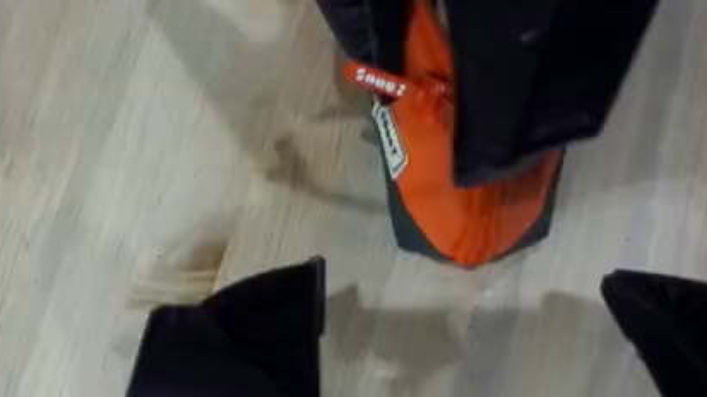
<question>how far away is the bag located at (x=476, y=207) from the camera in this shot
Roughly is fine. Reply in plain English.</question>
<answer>Roughly 0.27 m.</answer>
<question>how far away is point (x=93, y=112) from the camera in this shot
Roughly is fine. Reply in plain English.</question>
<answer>Roughly 0.37 m.</answer>
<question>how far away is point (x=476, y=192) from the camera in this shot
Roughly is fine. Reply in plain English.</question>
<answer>Roughly 0.27 m.</answer>
